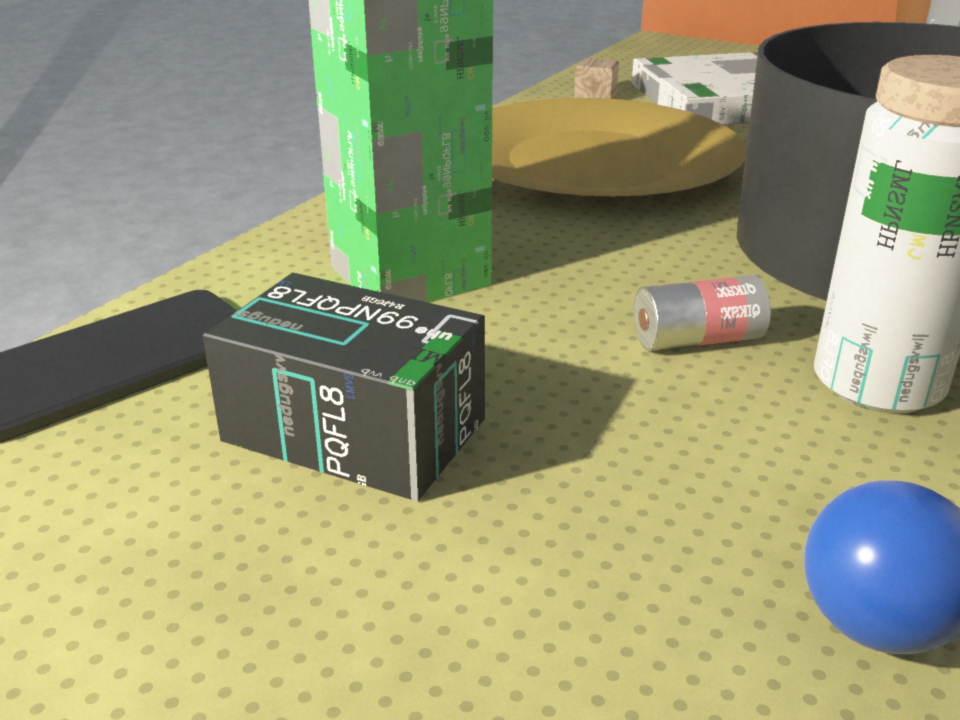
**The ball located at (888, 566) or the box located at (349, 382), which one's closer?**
The ball

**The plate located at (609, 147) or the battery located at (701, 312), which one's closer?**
The battery

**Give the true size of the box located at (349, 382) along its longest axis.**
12.4 cm

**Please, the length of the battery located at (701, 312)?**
6.8 cm

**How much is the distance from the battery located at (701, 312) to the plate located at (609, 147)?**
30.9 cm

